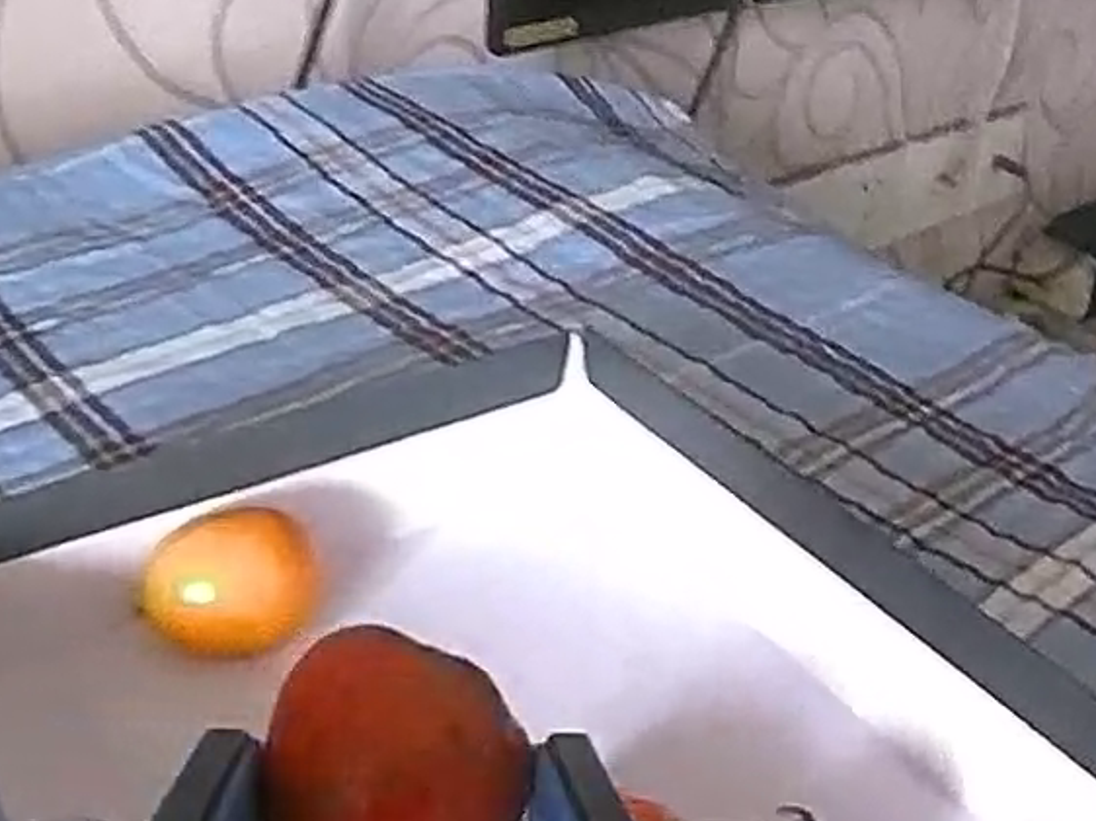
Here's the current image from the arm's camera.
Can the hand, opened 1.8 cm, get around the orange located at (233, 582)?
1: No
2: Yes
1
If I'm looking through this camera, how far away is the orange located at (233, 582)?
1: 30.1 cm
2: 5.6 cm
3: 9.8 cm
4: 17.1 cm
1
